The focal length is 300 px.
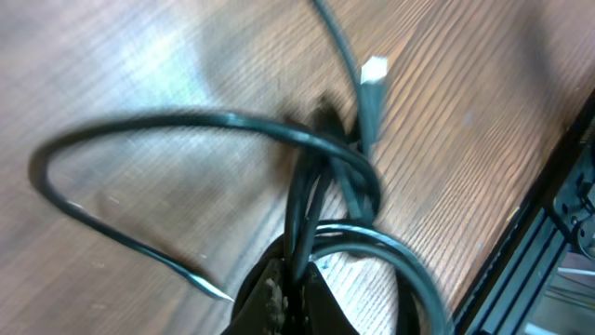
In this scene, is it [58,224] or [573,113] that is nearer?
[58,224]

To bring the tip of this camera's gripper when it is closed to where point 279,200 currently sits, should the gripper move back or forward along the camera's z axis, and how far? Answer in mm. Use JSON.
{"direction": "forward", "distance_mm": 116}

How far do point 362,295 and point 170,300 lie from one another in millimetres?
140

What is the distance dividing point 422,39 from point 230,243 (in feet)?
0.734

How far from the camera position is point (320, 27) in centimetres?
22.0

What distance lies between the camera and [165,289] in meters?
0.187

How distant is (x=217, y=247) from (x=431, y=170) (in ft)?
0.608

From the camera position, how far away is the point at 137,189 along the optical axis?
18.0cm

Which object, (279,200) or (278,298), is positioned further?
(279,200)

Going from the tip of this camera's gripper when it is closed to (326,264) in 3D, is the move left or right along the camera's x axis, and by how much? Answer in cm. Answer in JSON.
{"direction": "right", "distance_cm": 2.2}

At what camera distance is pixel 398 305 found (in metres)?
0.248

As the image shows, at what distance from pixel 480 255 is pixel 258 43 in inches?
10.59

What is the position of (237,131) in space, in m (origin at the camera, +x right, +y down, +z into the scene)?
(-0.040, -0.024, 0.201)

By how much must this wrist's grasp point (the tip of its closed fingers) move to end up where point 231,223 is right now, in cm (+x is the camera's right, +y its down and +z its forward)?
(-4.4, 0.3, 10.5)

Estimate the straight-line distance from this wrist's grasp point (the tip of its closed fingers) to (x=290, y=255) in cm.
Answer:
0.9

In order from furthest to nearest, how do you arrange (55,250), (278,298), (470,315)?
(470,315) > (55,250) > (278,298)

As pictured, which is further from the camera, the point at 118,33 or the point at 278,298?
the point at 118,33

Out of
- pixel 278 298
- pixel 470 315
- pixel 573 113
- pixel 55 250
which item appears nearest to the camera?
pixel 278 298

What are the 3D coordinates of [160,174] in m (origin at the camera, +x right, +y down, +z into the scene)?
(-0.085, 0.004, 0.184)

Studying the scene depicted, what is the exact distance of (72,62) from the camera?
16.8 cm

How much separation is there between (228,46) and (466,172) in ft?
0.748

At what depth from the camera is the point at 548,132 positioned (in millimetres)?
313

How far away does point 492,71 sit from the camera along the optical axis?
11.11 inches

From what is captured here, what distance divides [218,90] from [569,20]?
1.242ft

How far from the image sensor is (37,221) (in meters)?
0.164

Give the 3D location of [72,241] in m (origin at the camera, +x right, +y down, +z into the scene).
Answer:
(-0.128, 0.042, 0.169)

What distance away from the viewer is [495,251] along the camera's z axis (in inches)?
11.13
